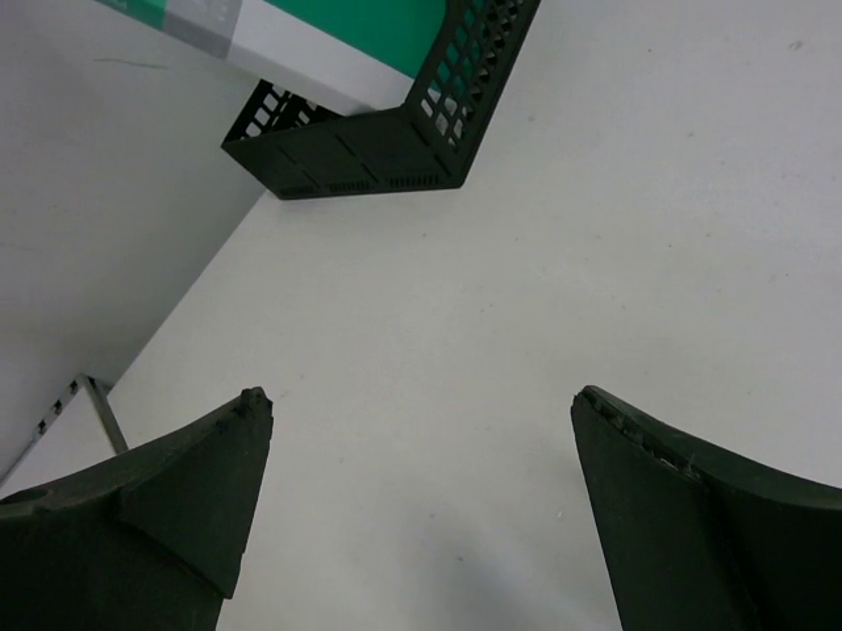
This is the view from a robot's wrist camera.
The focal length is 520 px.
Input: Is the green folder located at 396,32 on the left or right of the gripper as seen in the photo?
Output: Left
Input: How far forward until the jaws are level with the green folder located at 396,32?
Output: 33.7 centimetres
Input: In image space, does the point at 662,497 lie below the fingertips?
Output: Yes
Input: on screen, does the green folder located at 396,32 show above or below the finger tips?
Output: Above
